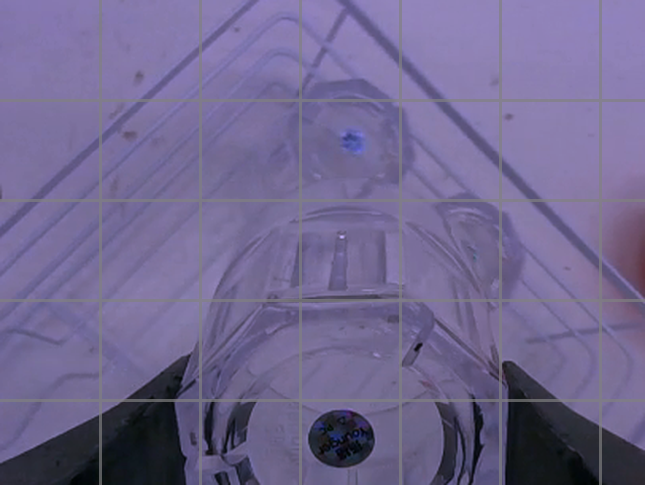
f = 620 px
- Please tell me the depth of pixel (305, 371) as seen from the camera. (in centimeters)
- About 11.5 centimeters.
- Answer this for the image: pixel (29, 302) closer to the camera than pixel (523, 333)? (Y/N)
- Y.
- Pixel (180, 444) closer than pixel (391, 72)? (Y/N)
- Y.
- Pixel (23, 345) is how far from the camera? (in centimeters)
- About 37.0 centimeters.
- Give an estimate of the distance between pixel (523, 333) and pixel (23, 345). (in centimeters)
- My estimate is 32.3 centimeters.
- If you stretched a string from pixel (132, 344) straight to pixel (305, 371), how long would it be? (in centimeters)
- Close to 29.2 centimeters.
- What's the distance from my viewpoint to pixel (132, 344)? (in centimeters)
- It's about 38.2 centimeters away.
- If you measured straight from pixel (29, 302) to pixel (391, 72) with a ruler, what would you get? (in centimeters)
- ~27.5 centimeters
